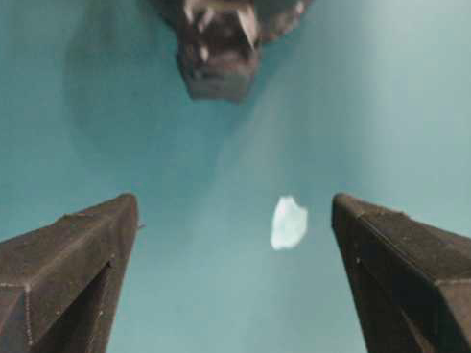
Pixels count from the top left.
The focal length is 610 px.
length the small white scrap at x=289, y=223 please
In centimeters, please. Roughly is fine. About 2 cm
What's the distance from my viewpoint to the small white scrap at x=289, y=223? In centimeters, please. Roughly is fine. About 21 cm
